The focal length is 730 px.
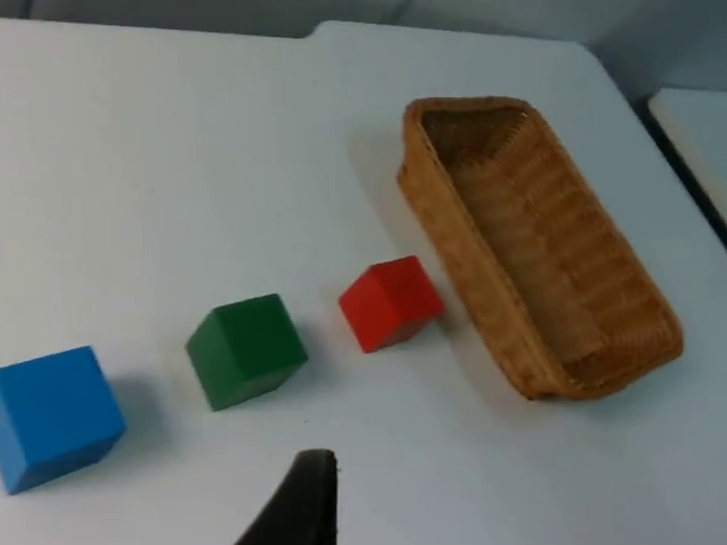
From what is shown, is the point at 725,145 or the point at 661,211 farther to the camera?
the point at 725,145

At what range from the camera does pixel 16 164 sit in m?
0.498

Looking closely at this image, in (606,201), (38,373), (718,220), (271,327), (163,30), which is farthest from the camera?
(718,220)

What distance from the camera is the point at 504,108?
72.0 cm

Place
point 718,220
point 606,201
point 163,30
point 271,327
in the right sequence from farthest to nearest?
point 718,220
point 606,201
point 163,30
point 271,327

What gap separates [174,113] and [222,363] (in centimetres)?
24.4

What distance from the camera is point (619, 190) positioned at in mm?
893

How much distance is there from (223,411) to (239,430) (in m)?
0.016

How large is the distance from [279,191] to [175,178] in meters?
0.088

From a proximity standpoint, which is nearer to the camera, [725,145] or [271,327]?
[271,327]

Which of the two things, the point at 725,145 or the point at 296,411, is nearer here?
the point at 296,411

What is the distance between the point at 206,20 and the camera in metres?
0.717

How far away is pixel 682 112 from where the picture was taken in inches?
44.91

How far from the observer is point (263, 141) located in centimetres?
63.0

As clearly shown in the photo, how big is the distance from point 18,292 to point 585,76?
0.826m

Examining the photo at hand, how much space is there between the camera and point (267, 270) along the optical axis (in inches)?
21.74

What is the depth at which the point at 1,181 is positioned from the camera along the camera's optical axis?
48.5cm

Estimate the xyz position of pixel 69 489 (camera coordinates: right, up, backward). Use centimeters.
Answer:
(-15.9, -11.8, -39.8)

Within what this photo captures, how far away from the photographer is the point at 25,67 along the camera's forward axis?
0.549 m

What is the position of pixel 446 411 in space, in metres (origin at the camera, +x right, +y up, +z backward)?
(0.064, -0.108, -0.562)

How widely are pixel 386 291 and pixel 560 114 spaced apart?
0.507 m

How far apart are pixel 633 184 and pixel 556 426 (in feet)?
1.406

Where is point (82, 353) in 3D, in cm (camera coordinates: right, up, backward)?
(-14.9, -4.3, -38.9)
